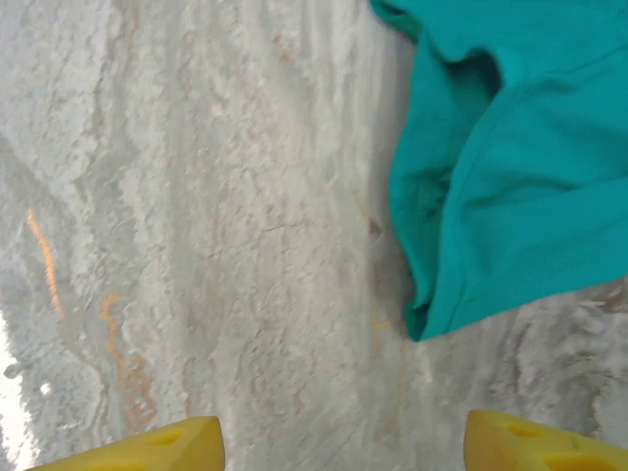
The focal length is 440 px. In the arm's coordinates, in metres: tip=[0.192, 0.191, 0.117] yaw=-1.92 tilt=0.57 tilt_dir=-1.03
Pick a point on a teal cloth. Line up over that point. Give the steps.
Teal cloth: pixel (543, 178)
Going straight down, the gripper lands at: (253, 352)
Offset right in the picture ≈ 0.126 m
Offset up in the picture ≈ 0.075 m
Picture right, in the arm's axes = (cos(yaw), sin(yaw)) = (cos(-1.92), sin(-1.92)) = (-0.342, -0.940)
Picture up, in the arm's axes = (-sin(yaw), cos(yaw)) = (0.940, -0.342)
Move = offset right × picture right + offset up × picture up = 0.126 × (-0.342, -0.940) + 0.075 × (0.940, -0.342) = (0.027, -0.144) m
New position = tip + move = (0.192, 0.191) + (0.027, -0.144) = (0.219, 0.047) m
Distance to move = √(0.027² + (-0.144)²) = 0.147 m
Already lined up (within 0.02 m)? 0.147 ≥ 0.02, so no
